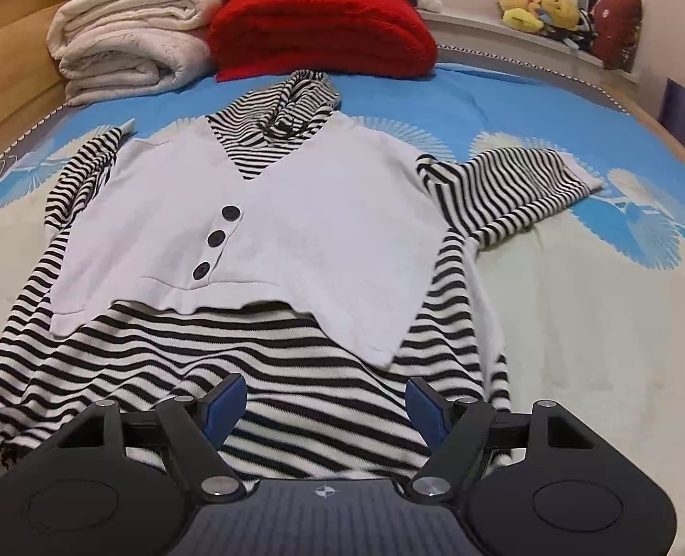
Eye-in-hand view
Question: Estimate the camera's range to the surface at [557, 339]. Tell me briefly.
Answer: Seen from the camera, the surface at [557, 339] lies at a depth of 31.3 cm.

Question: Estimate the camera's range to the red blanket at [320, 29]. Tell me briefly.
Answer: Seen from the camera, the red blanket at [320, 29] lies at a depth of 74.3 cm.

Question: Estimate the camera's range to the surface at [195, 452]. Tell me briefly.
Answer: Seen from the camera, the surface at [195, 452] lies at a depth of 6.4 cm.

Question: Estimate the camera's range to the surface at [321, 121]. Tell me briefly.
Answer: Seen from the camera, the surface at [321, 121] lies at a depth of 57.9 cm.

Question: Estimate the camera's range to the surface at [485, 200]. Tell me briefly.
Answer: Seen from the camera, the surface at [485, 200] lies at a depth of 42.1 cm.

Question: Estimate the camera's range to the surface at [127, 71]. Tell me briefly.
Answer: Seen from the camera, the surface at [127, 71] lies at a depth of 80.8 cm.

